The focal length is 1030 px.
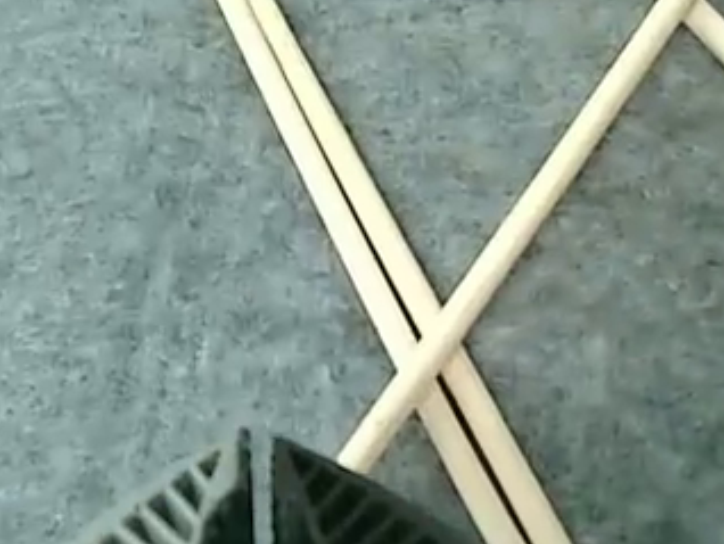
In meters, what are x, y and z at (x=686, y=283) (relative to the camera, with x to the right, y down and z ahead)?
(0.058, 0.002, 0.186)

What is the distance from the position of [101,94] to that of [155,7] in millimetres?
23

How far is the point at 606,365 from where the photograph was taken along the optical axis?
18.1 cm

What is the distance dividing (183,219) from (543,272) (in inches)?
2.71

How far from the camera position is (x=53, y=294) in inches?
7.59

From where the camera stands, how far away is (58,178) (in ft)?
0.66

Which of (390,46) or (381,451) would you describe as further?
(390,46)

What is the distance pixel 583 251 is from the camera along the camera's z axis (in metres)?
0.19

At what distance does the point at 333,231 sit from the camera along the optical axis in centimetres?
19.0

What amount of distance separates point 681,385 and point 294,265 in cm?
7.2

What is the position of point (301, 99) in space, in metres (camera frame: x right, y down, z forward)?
(-0.012, -0.034, 0.201)

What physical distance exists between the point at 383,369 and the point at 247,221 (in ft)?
0.13

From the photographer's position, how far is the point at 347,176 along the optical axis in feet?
0.64

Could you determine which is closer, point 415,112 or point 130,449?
point 130,449

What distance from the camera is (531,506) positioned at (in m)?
0.17

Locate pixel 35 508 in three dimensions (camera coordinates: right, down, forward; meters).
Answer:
(-0.057, 0.041, 0.178)

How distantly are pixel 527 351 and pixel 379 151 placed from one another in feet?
0.16

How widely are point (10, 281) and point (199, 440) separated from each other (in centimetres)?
5.0

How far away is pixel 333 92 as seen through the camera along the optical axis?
0.21 m

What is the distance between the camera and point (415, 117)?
203mm
